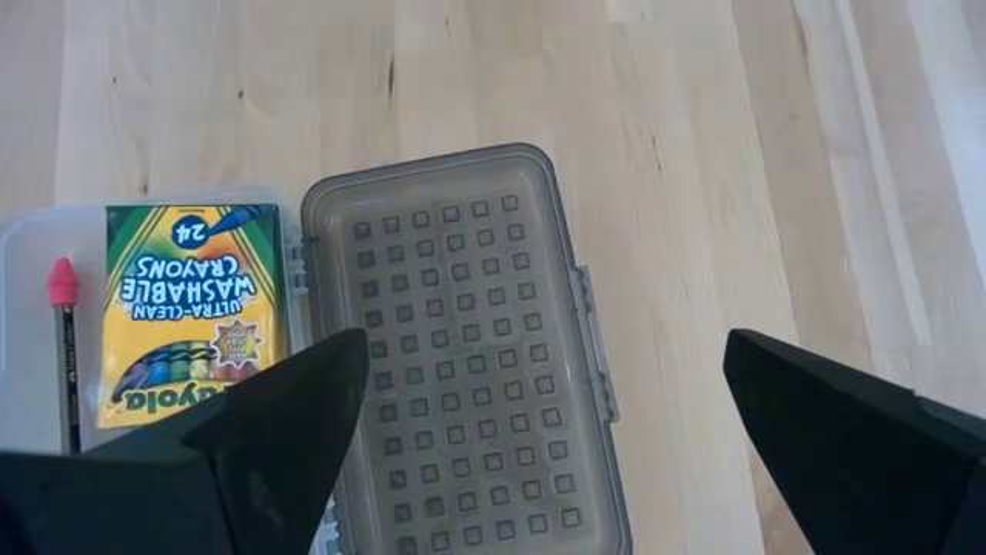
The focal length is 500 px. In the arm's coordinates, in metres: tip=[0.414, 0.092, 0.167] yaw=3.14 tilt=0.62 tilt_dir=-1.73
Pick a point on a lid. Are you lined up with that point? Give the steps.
Lid: pixel (461, 355)
Where the gripper would land, going straight down: (477, 388)
Error right in the image ~ -0.009 m
Error up in the image ~ 0.018 m
Image right, in the arm's axes = (cos(yaw), sin(yaw)) = (cos(3.14), sin(3.14)) = (-1.000, 0.002)
Image up, in the arm's axes = (-sin(yaw), cos(yaw)) = (-0.002, -1.000)
Move = error right * image right + error up * image up = -0.009 * (-1.000, 0.002) + 0.018 * (-0.002, -1.000) = (0.009, -0.018) m
Goal = tip + move = (0.414, 0.092) + (0.009, -0.018) = (0.423, 0.074) m
Length of the move = sqrt(0.009**2 + (-0.018)**2) = 0.02012 m
Lined up (within 0.02 m)? 0.02012 >= 0.02, so no
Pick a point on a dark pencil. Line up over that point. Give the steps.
Dark pencil: pixel (65, 363)
Where the gripper would land, going straight down: (477, 388)
Error right in the image ~ -0.207 m
Error up in the image ~ 0.011 m
Image right, in the arm's axes = (cos(yaw), sin(yaw)) = (cos(3.14), sin(3.14)) = (-1.000, 0.002)
Image up, in the arm's axes = (-sin(yaw), cos(yaw)) = (-0.002, -1.000)
Move = error right * image right + error up * image up = -0.207 * (-1.000, 0.002) + 0.011 * (-0.002, -1.000) = (0.207, -0.011) m
Goal = tip + move = (0.414, 0.092) + (0.207, -0.011) = (0.621, 0.081) m
Length of the move = sqrt(0.207**2 + (-0.011)**2) = 0.207 m
Lined up before the move (within 0.02 m)? 0.207 >= 0.02, so no
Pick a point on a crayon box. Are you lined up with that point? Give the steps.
Crayon box: pixel (194, 309)
Where the gripper would land, going straight down: (477, 388)
Error right in the image ~ -0.129 m
Error up in the image ~ 0.032 m
Image right, in the arm's axes = (cos(yaw), sin(yaw)) = (cos(3.14), sin(3.14)) = (-1.000, 0.002)
Image up, in the arm's axes = (-sin(yaw), cos(yaw)) = (-0.002, -1.000)
Move = error right * image right + error up * image up = -0.129 * (-1.000, 0.002) + 0.032 * (-0.002, -1.000) = (0.129, -0.032) m
Goal = tip + move = (0.414, 0.092) + (0.129, -0.032) = (0.543, 0.060) m
Length of the move = sqrt(0.129**2 + (-0.032)**2) = 0.133 m
Lined up (within 0.02 m)? 0.133 >= 0.02, so no
